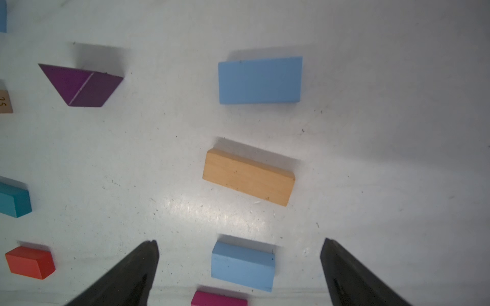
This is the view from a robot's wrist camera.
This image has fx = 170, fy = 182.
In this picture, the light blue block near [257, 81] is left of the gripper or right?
right
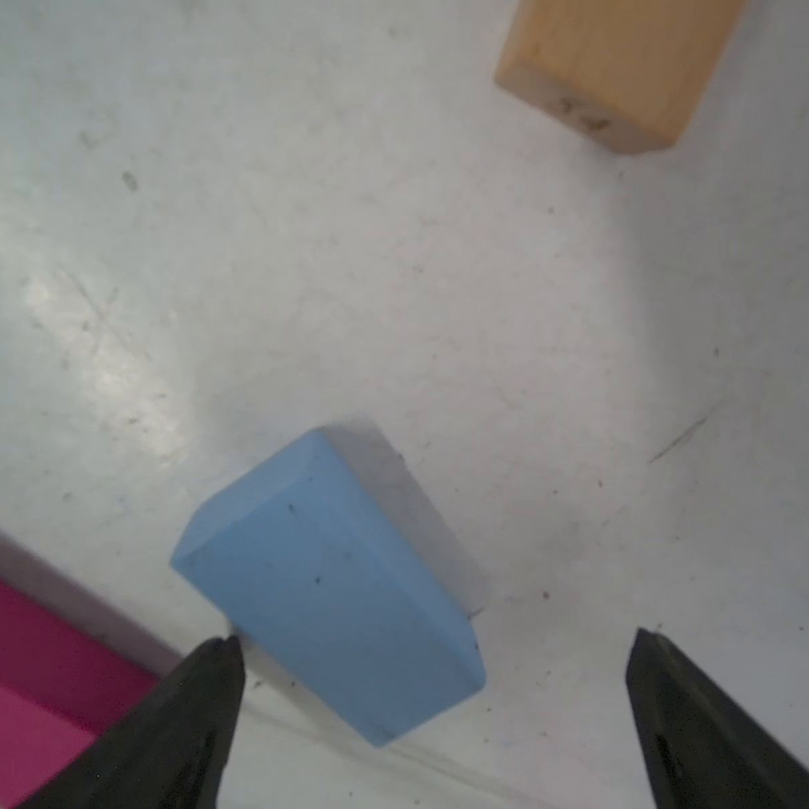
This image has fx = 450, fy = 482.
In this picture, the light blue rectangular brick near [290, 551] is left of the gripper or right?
left
